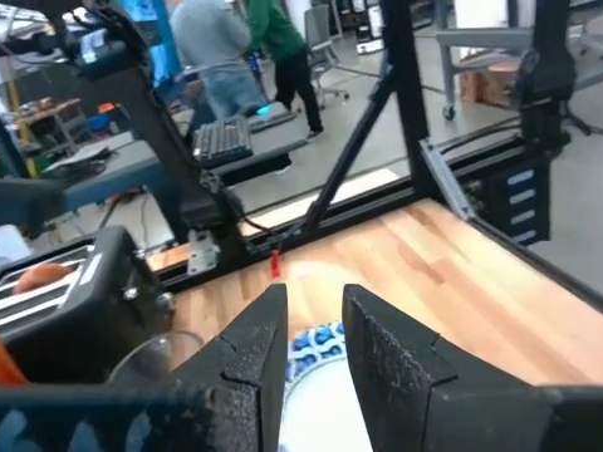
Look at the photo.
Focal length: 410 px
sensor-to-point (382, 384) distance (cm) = 7
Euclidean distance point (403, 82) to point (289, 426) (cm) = 52
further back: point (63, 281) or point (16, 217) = point (63, 281)
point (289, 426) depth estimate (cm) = 39
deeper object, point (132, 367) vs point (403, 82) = point (403, 82)
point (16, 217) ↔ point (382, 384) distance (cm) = 28
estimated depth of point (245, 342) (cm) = 7
